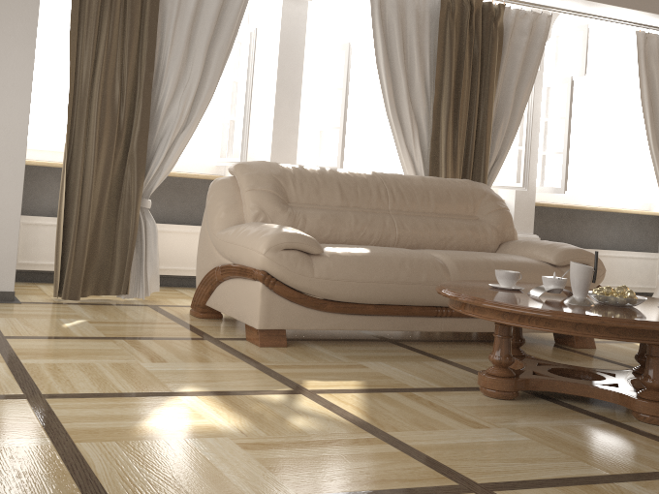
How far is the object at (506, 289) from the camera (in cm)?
374.2
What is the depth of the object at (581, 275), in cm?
335.4
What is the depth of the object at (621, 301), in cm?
342.8
